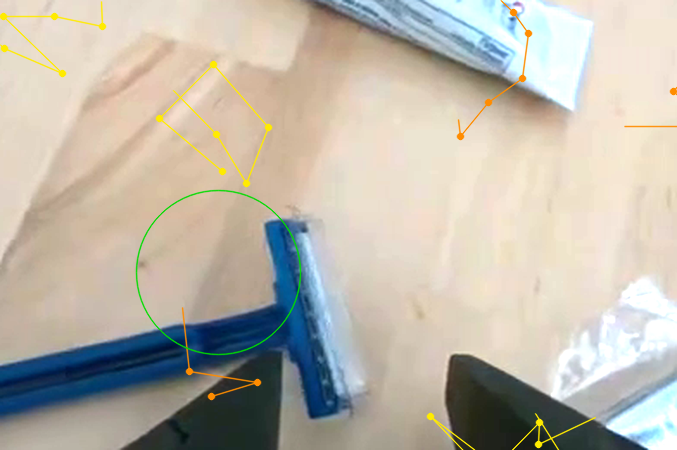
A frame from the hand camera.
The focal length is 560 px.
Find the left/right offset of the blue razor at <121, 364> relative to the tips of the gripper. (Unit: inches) 2 to the left
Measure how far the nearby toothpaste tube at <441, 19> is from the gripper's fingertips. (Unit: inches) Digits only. 4
